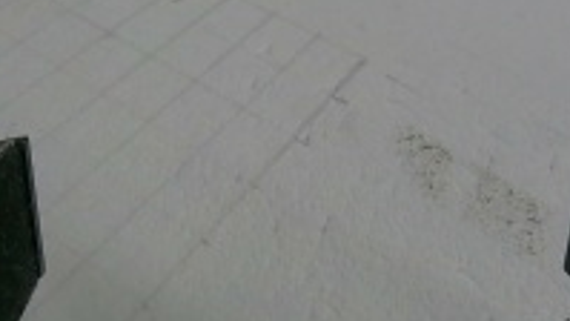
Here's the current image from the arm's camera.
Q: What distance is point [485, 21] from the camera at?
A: About 24.8 cm from the camera.
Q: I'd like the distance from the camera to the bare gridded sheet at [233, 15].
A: Roughly 23.1 cm from the viewpoint.
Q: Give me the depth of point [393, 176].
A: Somewhere near 19.1 cm.
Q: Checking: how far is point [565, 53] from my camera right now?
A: I'd say 24.2 cm.
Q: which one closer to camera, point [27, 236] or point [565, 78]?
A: Point [27, 236] is closest.
